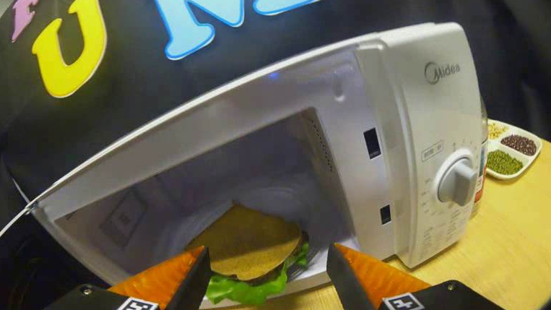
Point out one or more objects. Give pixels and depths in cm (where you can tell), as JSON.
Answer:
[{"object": "wooden table", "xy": [522, 242]}, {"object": "white microwave", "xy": [421, 126], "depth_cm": 10.9}, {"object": "burger", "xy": [248, 249], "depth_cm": 20.5}, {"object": "round knob", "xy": [457, 181], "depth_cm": 12.2}]

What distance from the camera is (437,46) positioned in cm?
8.6

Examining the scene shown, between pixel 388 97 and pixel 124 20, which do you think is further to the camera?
pixel 124 20

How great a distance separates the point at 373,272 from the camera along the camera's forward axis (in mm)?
99

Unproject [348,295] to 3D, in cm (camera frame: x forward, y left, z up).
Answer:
(9.5, -3.7, -8.0)

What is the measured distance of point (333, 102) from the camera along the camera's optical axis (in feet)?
0.404

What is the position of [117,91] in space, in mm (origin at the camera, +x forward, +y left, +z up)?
(435, 360, 169)

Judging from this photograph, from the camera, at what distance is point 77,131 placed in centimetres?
45.5

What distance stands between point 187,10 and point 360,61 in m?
0.450

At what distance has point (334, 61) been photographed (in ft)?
0.366

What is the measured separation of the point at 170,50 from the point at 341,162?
0.453 m

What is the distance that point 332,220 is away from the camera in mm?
249

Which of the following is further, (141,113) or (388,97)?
(141,113)

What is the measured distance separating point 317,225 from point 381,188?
0.124m

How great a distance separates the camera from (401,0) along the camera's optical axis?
0.365m

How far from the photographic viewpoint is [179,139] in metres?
0.122

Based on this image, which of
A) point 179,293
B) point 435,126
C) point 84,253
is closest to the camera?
point 179,293

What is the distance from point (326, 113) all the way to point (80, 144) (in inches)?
25.23
